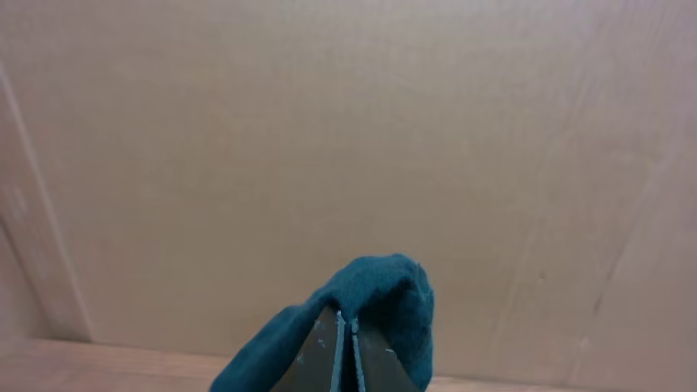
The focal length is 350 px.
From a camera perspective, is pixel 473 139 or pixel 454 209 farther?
pixel 454 209

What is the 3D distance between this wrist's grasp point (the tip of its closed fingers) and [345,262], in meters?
0.425

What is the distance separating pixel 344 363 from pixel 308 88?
0.381 m

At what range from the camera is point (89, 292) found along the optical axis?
56.6 cm

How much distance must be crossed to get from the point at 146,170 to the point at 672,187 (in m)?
0.685

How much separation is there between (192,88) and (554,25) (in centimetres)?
41.5

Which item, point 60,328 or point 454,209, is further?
point 60,328

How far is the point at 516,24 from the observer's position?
14.86 inches

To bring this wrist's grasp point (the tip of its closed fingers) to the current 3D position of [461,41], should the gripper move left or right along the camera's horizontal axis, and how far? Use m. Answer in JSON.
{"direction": "right", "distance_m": 0.124}

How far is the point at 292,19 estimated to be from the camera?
1.262 ft

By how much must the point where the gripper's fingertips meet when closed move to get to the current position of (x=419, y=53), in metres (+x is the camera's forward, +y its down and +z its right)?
(0.298, -0.193, 0.080)

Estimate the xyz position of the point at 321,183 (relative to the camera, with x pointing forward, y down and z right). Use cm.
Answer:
(46.4, -1.7, -3.6)

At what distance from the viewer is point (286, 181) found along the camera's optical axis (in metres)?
0.466

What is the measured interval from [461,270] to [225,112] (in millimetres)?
386

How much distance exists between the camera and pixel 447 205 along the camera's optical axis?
47.1 cm

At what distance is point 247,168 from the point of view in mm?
460

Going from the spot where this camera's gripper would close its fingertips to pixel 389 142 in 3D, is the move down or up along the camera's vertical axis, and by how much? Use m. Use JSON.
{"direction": "up", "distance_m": 0.101}

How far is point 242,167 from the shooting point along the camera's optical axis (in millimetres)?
460

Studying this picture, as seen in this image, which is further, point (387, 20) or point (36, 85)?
point (36, 85)

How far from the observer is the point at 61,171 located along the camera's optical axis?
47.7 cm

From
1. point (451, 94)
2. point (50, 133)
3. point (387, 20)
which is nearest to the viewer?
point (387, 20)

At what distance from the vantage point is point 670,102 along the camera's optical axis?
0.405m

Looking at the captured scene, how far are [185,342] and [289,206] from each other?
329 mm

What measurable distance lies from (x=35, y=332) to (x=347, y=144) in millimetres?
663

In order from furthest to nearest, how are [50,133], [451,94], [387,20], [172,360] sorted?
1. [172,360]
2. [50,133]
3. [451,94]
4. [387,20]

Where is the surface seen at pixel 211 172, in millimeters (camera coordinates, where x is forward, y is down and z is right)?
(466, -31, -181)

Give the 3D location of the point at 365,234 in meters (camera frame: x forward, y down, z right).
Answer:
(0.494, 0.053, 0.022)
